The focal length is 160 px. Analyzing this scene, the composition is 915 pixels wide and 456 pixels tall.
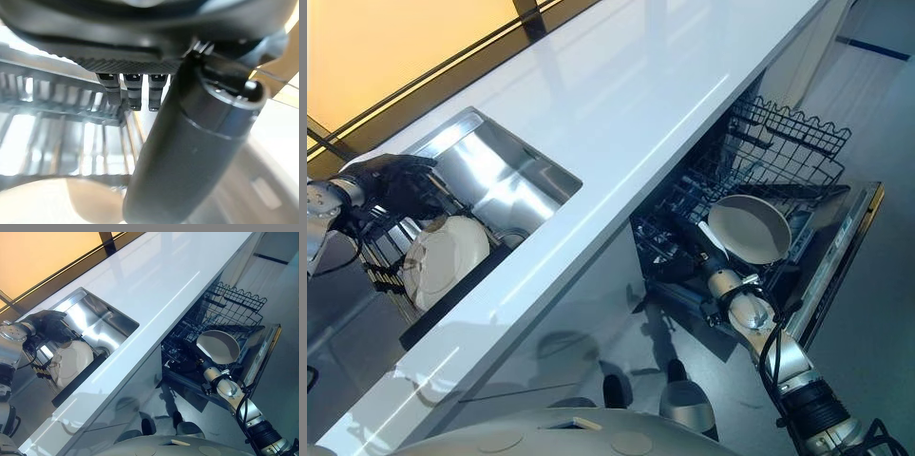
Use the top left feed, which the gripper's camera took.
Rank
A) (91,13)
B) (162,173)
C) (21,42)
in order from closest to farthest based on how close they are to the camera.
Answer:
(91,13)
(162,173)
(21,42)

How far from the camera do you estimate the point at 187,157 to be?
0.198 feet

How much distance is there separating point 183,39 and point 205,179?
53mm

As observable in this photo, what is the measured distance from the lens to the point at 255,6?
40 mm

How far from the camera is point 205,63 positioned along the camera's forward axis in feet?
0.174

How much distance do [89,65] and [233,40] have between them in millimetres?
59

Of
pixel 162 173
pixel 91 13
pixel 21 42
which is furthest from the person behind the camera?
pixel 21 42

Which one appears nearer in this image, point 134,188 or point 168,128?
point 168,128

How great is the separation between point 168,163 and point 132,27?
49 mm

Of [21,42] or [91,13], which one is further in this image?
[21,42]

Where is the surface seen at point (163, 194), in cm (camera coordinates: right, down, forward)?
(0.7, 3.9, 7.4)

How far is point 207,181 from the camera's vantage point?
65mm

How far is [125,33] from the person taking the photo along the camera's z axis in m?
0.049

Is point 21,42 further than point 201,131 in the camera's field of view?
Yes

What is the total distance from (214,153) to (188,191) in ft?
0.078

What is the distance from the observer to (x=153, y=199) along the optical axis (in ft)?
0.254

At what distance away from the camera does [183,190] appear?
2.72 inches

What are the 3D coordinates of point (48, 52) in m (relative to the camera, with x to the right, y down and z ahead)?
(-0.035, -0.020, 0.059)

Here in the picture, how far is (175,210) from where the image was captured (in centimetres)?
7.8

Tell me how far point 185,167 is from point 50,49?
6.3 centimetres

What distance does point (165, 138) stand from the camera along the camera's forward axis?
62 mm

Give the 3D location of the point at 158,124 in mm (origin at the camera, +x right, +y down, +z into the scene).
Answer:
(4, 5, 66)

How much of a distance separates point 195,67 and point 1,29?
30.2 cm
